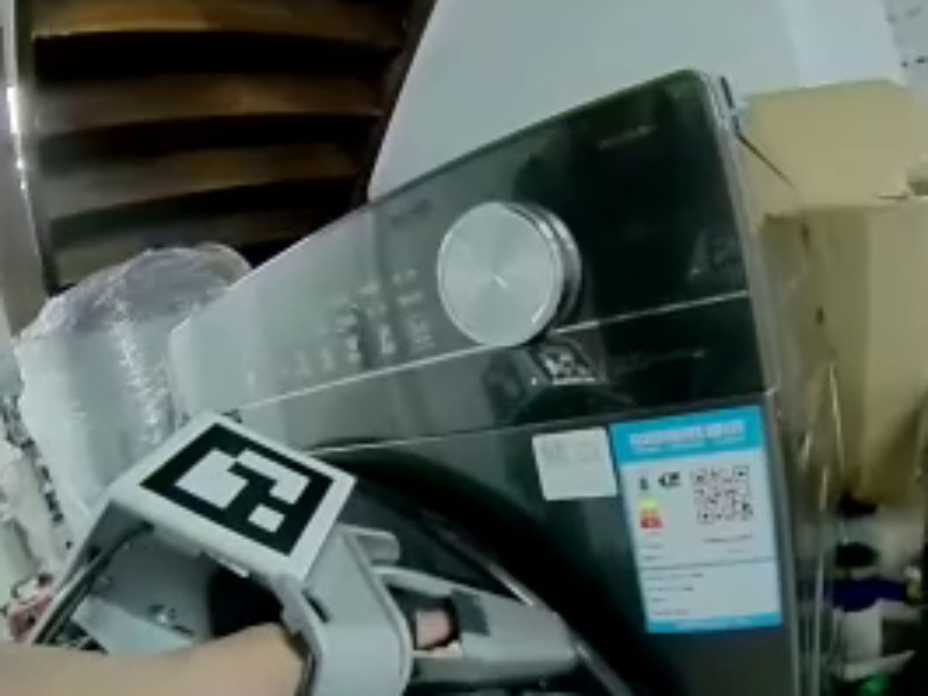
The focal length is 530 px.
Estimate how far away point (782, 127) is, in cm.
68.0
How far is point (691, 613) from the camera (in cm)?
24.7
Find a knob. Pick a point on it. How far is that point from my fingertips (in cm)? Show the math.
Where the fingertips would meet: at (492, 675), depth ≈ 10.7 cm
Knob: at (506, 257), depth ≈ 22.3 cm
Ahead = object depth - fingertip depth = 22.3 - 10.7 = 11.6 cm
Right of the fingertips ≈ -0.1 cm
Down from the fingertips ≈ -12.7 cm
Distance = sqrt(ahead^2 + right^2 + down^2) = sqrt(11.6^2 + (-0.1)^2 + (-12.7)^2) = 17.2 cm
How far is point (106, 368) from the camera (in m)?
0.82
